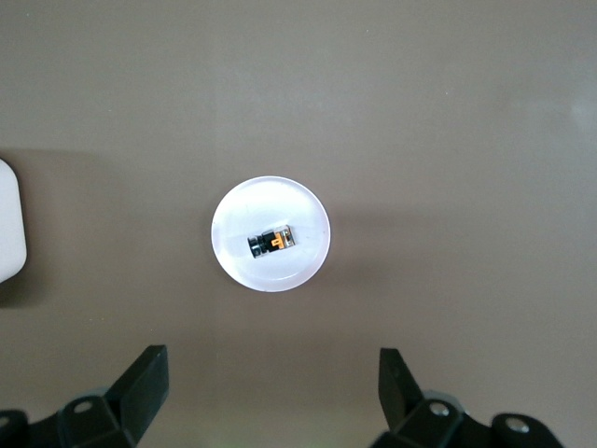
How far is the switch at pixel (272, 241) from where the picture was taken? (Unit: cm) 54.5 cm.
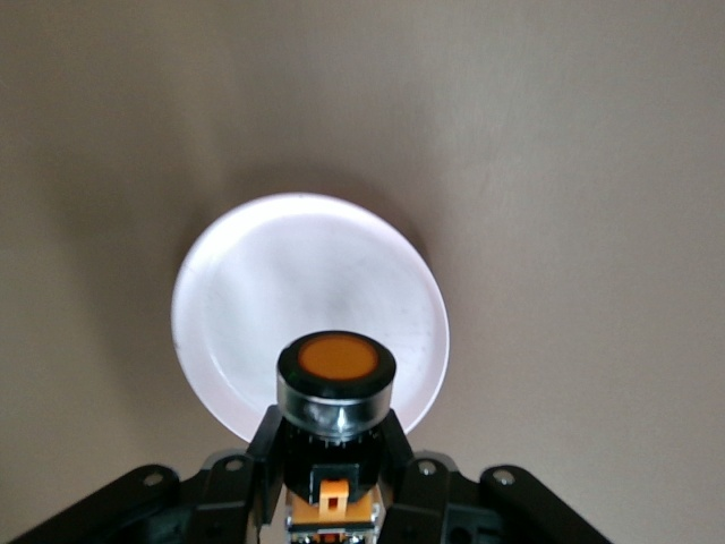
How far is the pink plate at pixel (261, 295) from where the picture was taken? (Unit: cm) 29.7 cm.
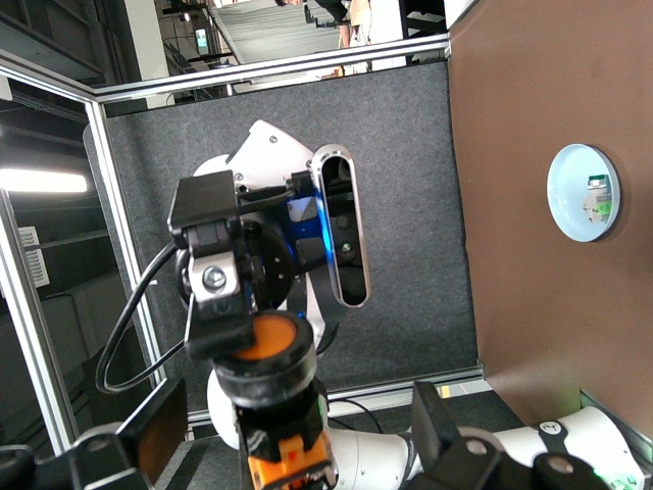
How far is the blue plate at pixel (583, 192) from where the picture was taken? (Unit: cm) 72.1 cm.
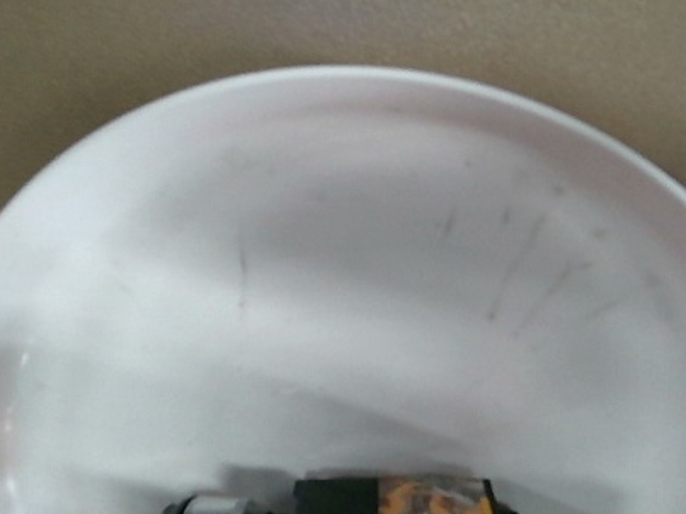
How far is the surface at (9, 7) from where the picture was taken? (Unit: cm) 13.6 cm.
